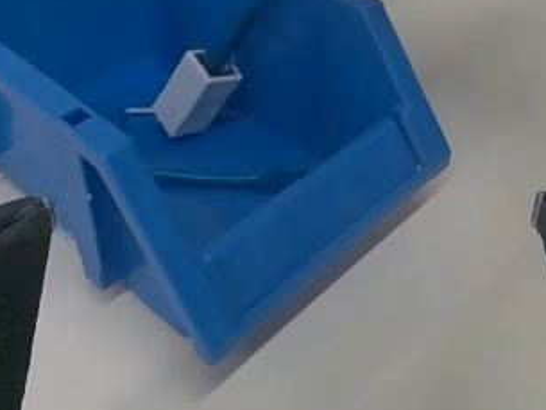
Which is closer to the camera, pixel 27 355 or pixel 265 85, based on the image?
pixel 27 355

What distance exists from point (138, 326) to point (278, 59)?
0.115 metres

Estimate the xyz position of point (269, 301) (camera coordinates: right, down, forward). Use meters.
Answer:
(-0.001, 0.028, 0.209)

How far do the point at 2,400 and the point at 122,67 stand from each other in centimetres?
26.3

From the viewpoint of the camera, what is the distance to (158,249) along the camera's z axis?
18.7 cm

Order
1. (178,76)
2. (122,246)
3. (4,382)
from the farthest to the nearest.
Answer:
(178,76) → (122,246) → (4,382)

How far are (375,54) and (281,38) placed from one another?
4.3cm

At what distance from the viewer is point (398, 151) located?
0.801 ft

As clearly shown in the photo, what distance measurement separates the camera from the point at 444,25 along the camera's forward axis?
0.381 meters

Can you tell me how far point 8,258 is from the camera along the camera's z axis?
8.5cm

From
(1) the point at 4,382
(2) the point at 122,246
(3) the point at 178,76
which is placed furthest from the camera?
(3) the point at 178,76

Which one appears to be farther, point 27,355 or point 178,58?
point 178,58

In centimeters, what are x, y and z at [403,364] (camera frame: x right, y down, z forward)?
(4.2, 5.1, 23.3)

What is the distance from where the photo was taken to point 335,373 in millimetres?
231

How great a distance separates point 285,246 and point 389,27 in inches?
3.44

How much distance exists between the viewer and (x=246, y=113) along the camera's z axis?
30.3 cm

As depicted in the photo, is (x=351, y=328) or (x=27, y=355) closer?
(x=27, y=355)

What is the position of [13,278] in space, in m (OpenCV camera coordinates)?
(-0.032, 0.009, 0.087)

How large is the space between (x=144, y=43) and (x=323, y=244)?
0.156 meters

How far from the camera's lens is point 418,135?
9.71 inches

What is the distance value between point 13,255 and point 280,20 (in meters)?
0.197

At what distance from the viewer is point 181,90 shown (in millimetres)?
279

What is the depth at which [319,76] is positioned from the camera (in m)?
0.265
